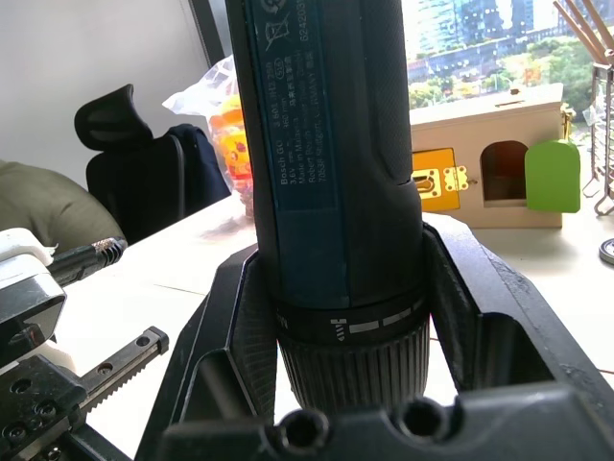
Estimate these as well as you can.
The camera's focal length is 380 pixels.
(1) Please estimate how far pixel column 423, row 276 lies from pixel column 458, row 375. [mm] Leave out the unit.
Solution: 21
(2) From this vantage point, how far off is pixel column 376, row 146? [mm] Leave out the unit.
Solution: 68
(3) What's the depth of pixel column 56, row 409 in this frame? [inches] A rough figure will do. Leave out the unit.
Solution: 6
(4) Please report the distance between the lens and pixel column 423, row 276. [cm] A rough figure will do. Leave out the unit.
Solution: 8
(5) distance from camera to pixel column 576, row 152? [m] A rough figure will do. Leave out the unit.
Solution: 0.34
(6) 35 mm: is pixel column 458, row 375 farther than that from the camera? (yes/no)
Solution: Yes
